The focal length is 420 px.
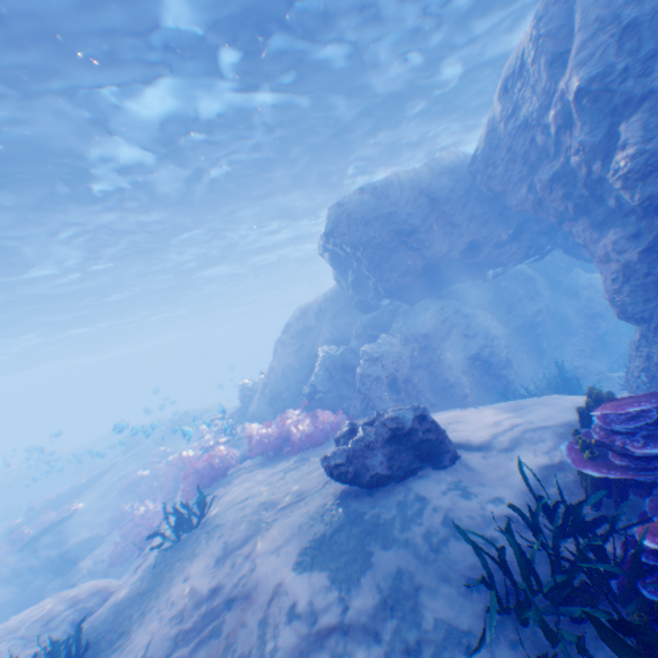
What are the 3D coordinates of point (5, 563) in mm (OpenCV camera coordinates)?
(-13150, 9676, 17880)

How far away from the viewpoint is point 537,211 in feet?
35.0

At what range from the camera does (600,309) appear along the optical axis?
17388 mm

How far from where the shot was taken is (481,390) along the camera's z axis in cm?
1337

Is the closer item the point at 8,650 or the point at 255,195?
the point at 8,650

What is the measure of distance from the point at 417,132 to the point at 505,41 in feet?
19.0

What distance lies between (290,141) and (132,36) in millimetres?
7816

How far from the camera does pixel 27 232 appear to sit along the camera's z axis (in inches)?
754

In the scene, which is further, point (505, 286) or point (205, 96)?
point (505, 286)

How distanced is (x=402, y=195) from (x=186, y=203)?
12267 mm

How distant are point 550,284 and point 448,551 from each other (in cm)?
1551

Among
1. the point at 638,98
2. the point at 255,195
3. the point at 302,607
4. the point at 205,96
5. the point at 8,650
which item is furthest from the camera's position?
the point at 255,195

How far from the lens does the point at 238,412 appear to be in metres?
20.1

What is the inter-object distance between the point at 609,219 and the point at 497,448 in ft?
19.7

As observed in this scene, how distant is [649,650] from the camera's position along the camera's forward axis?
3.24 metres

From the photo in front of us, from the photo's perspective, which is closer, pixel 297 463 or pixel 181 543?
pixel 181 543

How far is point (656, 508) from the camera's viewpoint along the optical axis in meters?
4.26

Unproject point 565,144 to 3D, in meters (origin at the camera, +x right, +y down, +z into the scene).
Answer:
(5.09, -3.94, 8.92)

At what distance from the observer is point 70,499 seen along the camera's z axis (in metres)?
24.0

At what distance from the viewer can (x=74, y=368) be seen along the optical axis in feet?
224

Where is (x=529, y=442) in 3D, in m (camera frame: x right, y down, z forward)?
(3.34, 1.89, 6.65)

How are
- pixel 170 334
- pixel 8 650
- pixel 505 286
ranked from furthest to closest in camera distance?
pixel 170 334 → pixel 505 286 → pixel 8 650

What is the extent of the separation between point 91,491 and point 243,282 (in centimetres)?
2383
